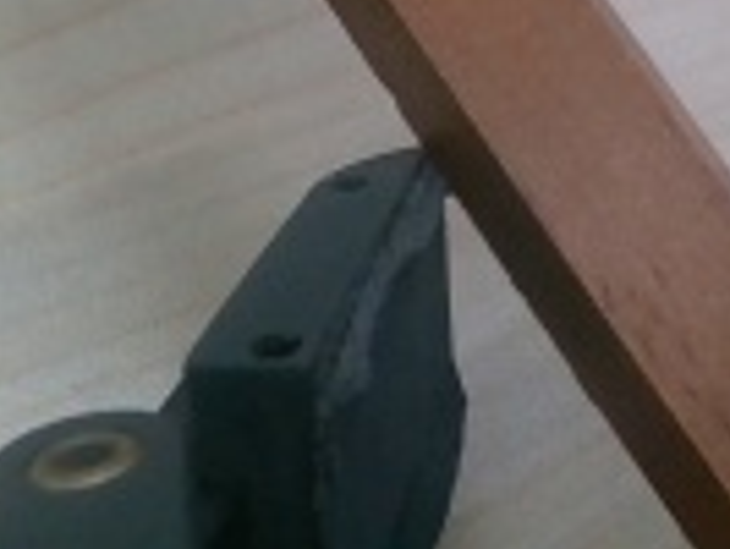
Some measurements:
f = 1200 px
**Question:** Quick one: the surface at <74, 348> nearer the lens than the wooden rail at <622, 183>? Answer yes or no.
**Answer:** no

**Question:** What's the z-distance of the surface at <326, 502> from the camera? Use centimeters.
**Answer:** approx. 7 cm

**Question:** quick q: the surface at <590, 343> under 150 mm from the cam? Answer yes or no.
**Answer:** yes

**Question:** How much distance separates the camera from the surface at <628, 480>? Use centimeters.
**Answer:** approx. 14 cm

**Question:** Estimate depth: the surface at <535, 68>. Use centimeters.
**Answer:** approx. 9 cm

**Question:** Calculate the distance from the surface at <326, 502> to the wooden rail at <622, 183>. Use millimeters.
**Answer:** approx. 32 mm

